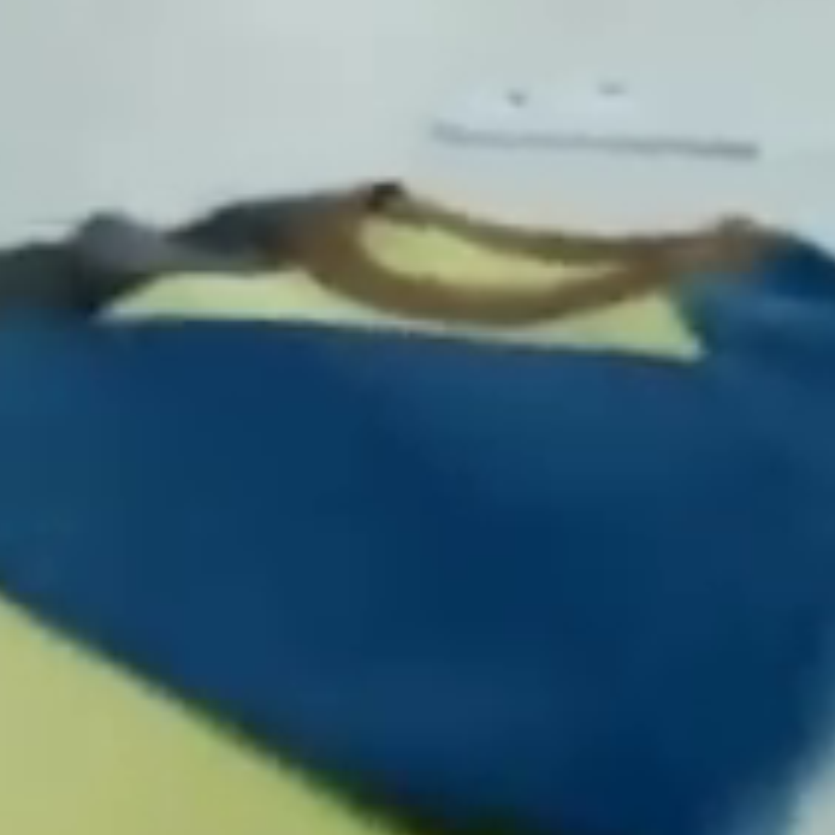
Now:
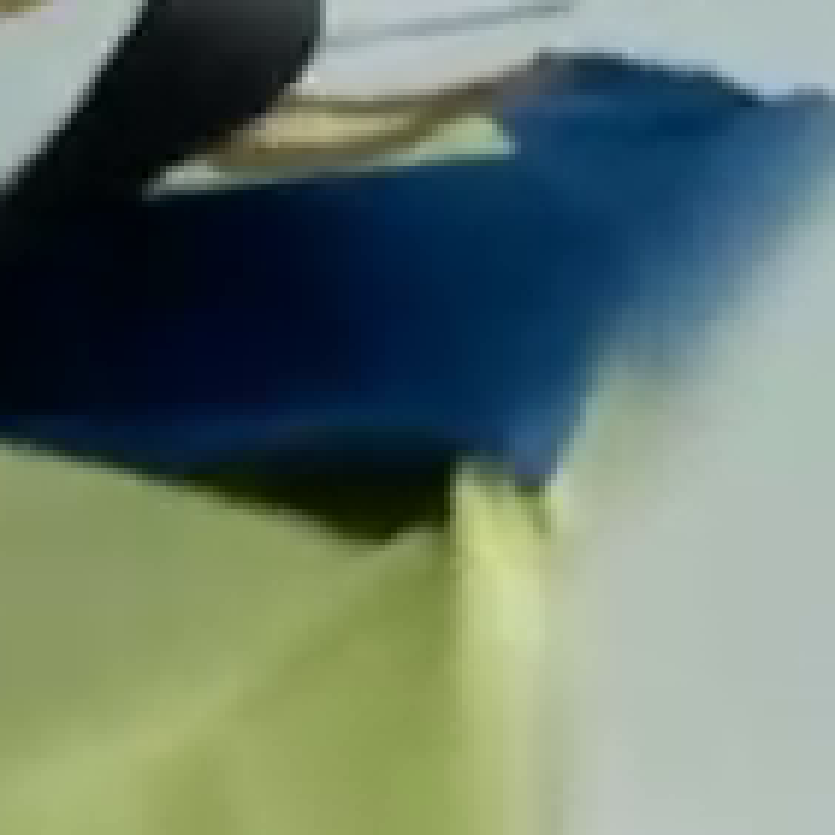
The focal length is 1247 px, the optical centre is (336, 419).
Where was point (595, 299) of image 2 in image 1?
[816, 621]
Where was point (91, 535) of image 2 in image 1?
[157, 799]
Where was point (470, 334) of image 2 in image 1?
[654, 629]
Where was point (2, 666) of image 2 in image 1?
out of view
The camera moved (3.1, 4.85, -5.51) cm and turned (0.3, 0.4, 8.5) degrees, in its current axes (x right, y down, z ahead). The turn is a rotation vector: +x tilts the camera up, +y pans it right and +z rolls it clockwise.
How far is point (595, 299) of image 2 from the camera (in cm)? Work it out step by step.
Match in image 1: (816, 621)
Lens distortion: too large to triangulate
Estimated depth ≈ 25.7 cm
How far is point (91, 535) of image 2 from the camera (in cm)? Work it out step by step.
Match in image 1: (157, 799)
Lens distortion: too large to triangulate
Estimated depth ≈ 27.2 cm
